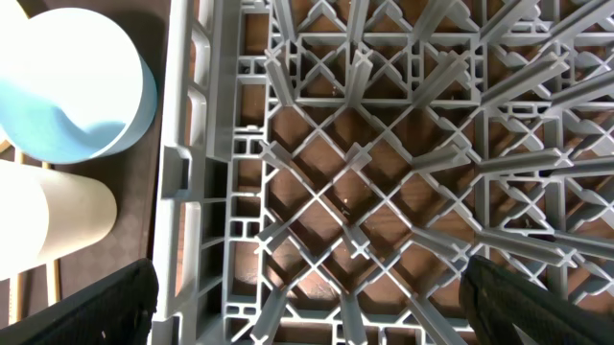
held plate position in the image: not in view
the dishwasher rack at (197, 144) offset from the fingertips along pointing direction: 12 centimeters
